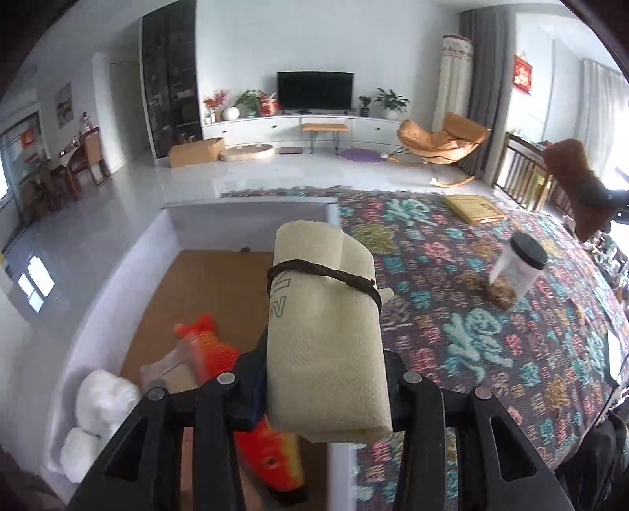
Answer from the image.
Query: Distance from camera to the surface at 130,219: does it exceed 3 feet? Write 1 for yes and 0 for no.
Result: 1
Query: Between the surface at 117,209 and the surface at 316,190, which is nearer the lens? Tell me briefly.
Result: The nearer one is the surface at 316,190.
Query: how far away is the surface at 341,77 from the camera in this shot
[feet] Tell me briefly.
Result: About 6.8 feet.
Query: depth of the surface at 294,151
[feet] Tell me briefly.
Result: Estimated at 8.1 feet.
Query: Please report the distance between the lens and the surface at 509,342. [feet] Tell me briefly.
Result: That's 1.0 feet.
